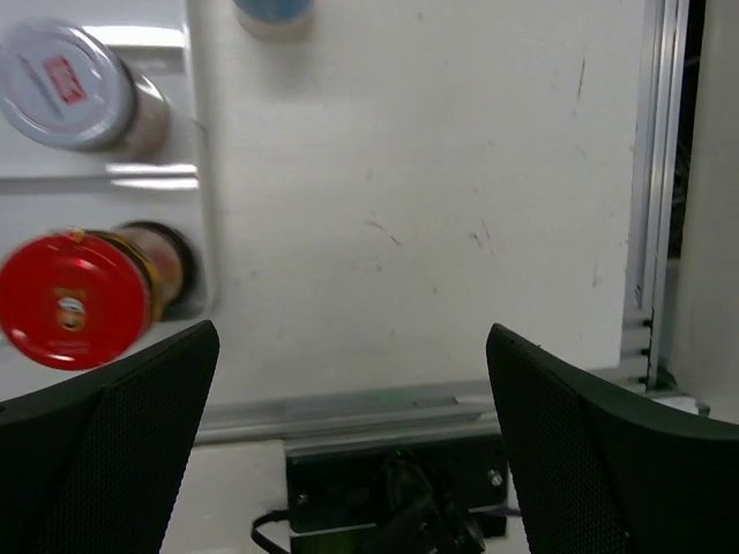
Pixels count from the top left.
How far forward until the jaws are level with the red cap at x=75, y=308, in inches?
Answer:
1.6
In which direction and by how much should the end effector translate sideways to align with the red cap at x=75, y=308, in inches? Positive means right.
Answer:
-5.2
